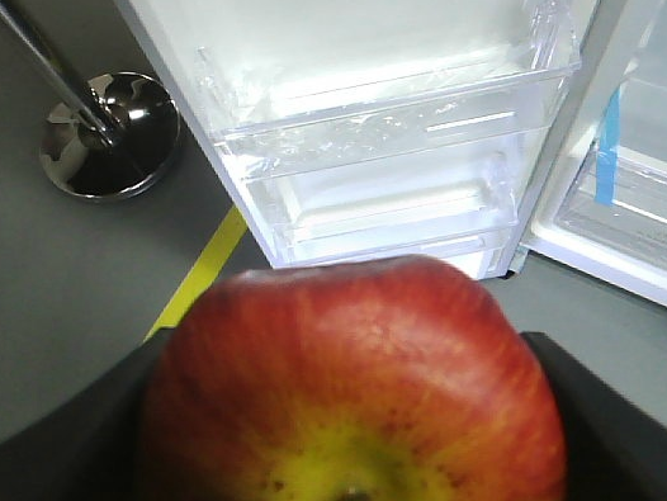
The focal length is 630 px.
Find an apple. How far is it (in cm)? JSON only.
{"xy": [363, 402], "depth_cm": 8.5}
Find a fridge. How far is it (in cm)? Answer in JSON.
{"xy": [476, 102], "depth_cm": 47.1}
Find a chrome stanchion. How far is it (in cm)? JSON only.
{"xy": [109, 143], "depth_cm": 128.9}
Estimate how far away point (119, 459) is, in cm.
8.6
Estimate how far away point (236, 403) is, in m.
0.085
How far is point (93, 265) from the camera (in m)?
1.239
